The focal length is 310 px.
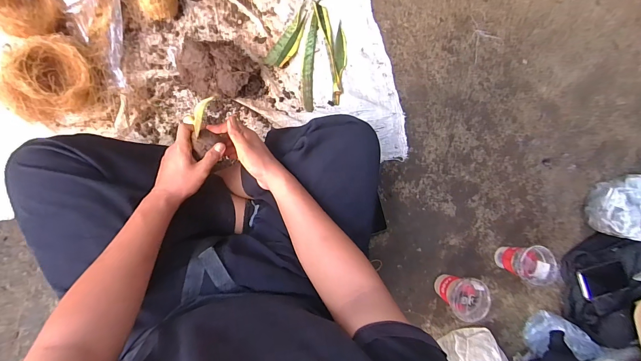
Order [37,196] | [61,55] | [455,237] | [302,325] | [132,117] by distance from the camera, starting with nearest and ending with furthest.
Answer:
[302,325], [37,196], [61,55], [132,117], [455,237]

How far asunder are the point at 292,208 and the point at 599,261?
2.949 feet

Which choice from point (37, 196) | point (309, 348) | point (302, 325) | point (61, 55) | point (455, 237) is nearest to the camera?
point (309, 348)

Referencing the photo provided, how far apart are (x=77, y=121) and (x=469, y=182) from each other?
938mm

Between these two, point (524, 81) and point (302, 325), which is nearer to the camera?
point (302, 325)

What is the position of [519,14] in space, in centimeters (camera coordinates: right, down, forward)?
(54.7, -45.6, 85.3)

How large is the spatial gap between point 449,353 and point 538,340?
247mm

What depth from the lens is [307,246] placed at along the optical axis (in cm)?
47.3

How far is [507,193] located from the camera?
2.753ft

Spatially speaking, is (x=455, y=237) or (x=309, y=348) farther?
(x=455, y=237)

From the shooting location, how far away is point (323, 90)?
76.3 centimetres

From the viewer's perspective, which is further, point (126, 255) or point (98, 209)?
point (98, 209)

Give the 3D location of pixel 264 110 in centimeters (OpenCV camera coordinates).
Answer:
(-13.1, -16.3, 72.4)

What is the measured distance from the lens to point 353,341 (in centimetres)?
35.1

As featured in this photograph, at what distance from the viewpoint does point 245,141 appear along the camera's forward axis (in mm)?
494

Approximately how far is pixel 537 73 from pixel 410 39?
14.50 inches

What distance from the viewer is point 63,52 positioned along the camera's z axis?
59.3 centimetres

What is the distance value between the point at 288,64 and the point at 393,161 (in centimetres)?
35.3

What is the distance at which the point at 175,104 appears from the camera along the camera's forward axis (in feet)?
2.326

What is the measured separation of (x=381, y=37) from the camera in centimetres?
79.4

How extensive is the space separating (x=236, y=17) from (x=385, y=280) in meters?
0.743

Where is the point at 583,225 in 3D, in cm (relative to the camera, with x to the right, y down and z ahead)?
(72.7, 12.5, 85.8)

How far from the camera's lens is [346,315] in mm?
406
